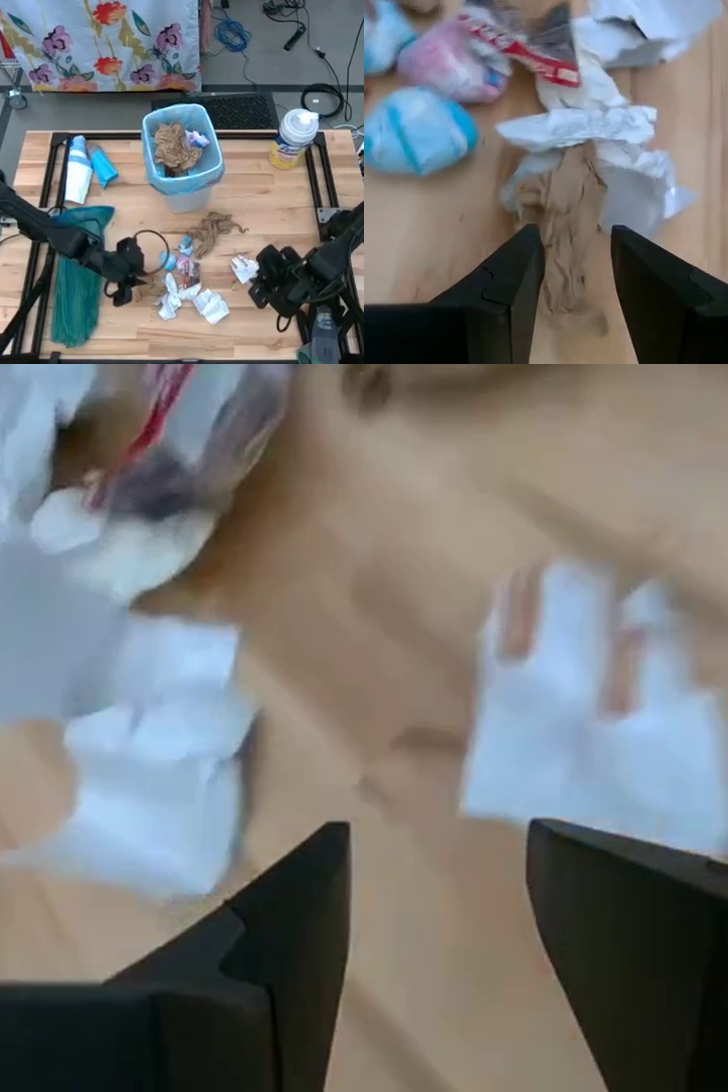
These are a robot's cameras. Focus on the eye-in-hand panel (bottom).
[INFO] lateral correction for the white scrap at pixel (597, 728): Right
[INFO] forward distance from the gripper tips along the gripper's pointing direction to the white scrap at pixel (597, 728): 8.2 centimetres
